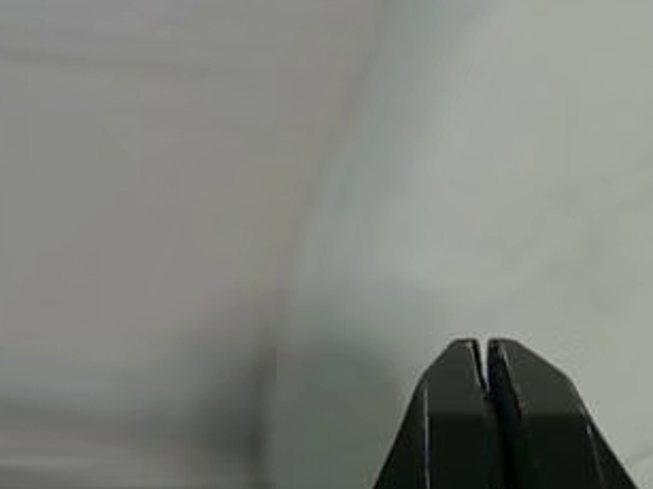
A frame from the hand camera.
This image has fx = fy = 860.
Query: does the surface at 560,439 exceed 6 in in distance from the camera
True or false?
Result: false
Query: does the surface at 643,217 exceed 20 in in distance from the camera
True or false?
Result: false
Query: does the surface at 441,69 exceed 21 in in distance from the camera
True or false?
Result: false
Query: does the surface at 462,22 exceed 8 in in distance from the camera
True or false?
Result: true
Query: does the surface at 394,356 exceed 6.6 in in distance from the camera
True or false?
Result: true
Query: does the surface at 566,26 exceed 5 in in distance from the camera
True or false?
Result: true
